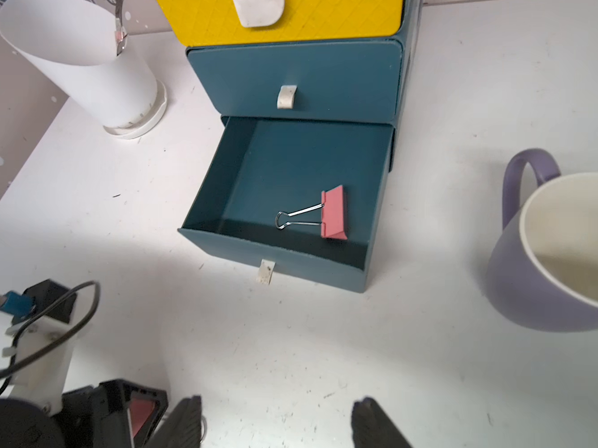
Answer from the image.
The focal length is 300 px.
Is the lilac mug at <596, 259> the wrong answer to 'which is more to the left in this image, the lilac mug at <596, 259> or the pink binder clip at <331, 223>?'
Yes
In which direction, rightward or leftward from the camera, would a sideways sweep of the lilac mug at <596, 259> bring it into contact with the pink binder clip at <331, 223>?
Leftward
